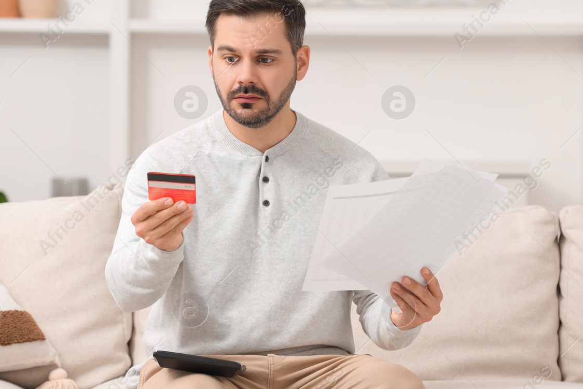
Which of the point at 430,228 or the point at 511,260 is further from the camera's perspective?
the point at 511,260

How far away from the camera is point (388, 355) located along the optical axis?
3.43m

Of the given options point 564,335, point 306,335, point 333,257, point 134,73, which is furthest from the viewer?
point 134,73

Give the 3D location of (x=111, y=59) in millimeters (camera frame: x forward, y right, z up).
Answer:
(5445, -742, 558)

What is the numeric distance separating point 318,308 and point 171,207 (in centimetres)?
60

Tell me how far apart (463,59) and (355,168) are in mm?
2702

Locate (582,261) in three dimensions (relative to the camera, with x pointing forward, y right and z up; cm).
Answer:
(357, 79, -18)

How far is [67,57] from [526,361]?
2958mm

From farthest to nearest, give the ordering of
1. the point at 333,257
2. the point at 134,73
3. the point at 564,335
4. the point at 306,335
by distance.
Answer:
the point at 134,73 > the point at 564,335 > the point at 306,335 > the point at 333,257

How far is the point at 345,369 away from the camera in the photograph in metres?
2.62

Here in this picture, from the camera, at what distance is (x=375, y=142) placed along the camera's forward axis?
18.7 ft

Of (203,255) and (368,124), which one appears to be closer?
(203,255)

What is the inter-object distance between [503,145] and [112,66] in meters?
1.70

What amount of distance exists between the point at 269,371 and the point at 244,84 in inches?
24.0

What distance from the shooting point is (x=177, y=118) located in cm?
566

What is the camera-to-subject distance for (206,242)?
2800 millimetres

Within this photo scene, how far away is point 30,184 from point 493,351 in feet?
9.47

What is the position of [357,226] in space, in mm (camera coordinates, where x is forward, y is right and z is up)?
(2298, 115, -56)

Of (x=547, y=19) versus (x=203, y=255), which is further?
(x=547, y=19)

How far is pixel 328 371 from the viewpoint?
103 inches

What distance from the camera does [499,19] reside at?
563 centimetres

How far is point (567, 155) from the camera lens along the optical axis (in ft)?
18.7

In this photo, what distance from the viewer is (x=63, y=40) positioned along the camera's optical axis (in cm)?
565
